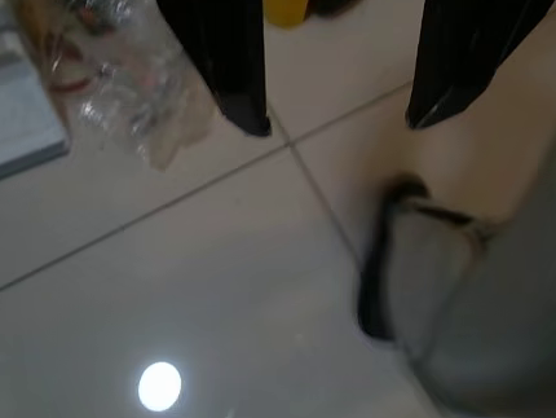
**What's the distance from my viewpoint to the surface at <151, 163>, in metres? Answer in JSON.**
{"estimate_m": 0.582}

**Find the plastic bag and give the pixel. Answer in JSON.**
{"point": [96, 33]}

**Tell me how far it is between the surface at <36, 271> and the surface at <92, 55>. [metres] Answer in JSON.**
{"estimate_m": 0.244}

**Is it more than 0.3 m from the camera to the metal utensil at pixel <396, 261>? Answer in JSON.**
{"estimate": null}

